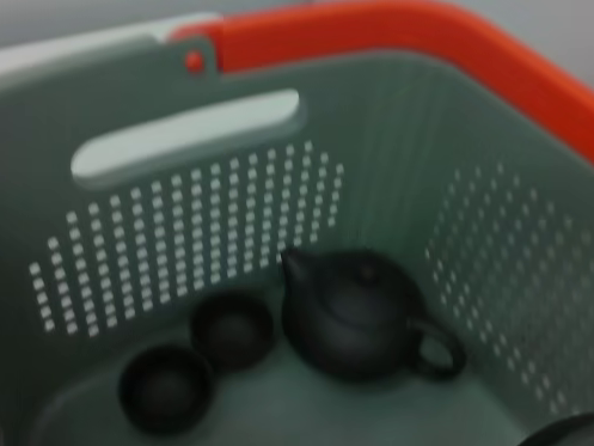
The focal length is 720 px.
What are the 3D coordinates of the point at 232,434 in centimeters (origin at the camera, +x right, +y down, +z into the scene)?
(-3.3, 10.8, 37.4)

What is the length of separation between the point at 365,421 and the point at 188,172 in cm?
16.1

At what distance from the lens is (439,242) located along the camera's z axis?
40.2 centimetres

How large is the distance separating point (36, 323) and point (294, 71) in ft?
0.549

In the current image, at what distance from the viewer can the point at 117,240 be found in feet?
1.131

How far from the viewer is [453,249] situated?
15.48 inches

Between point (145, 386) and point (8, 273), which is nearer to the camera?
point (8, 273)

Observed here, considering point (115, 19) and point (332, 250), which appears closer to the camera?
point (332, 250)

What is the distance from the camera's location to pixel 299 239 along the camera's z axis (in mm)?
416

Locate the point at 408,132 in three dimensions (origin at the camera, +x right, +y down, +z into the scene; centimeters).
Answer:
(5.8, -4.7, 37.3)

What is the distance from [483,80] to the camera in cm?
32.7

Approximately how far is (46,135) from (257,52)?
94 mm

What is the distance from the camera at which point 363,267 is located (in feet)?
1.311

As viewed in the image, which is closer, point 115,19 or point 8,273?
point 8,273

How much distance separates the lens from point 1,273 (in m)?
0.307

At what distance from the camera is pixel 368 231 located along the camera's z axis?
0.426 m

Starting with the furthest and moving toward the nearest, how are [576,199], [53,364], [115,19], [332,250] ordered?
[115,19] → [332,250] → [53,364] → [576,199]

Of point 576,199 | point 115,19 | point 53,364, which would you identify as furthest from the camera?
point 115,19

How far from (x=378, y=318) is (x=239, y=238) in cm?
8.6

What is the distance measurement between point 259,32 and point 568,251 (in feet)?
0.545

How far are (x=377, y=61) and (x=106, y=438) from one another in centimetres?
22.8

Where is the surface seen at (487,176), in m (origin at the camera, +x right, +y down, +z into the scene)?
(0.092, -0.023, 0.351)

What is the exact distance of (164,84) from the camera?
30.1 centimetres
